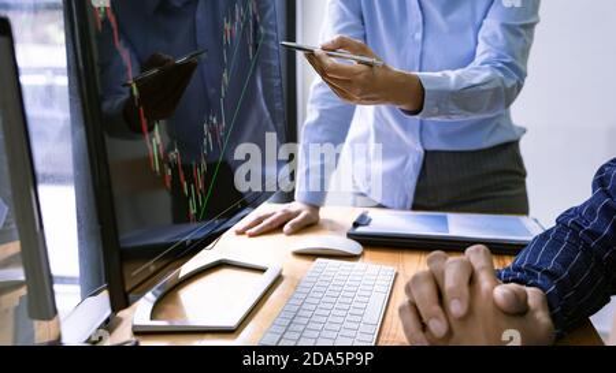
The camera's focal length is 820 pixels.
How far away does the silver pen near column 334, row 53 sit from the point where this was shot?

1.077m

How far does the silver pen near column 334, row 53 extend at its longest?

0.138m

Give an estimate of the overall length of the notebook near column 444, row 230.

0.267m

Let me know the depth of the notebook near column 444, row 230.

1.145m

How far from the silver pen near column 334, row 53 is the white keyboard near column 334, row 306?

0.345m

